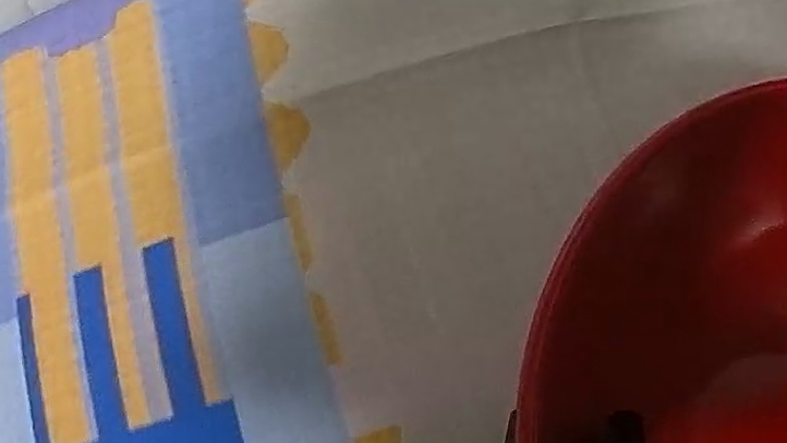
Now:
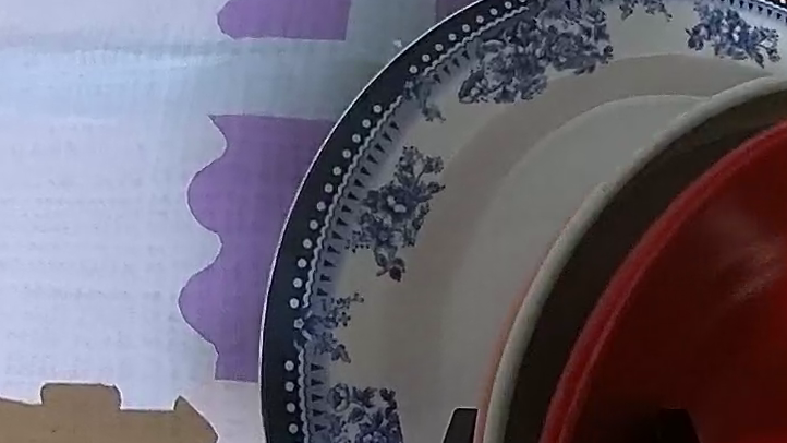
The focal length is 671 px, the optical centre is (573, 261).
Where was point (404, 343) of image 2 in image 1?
out of view
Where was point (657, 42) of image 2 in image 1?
out of view
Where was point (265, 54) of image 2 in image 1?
out of view
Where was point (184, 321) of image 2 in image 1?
out of view
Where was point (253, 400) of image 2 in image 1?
out of view
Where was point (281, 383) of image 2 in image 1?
out of view
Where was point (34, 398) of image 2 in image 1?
out of view
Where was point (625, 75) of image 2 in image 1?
out of view
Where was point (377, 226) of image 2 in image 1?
out of view
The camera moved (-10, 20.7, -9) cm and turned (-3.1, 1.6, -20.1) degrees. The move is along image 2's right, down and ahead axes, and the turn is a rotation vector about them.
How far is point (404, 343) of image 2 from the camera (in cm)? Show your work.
Match in image 1: out of view, so can't triangulate
Depth by eye ≈ 14.1 cm
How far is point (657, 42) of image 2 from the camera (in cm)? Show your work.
Match in image 1: out of view, so can't triangulate
Depth by eye ≈ 17.3 cm
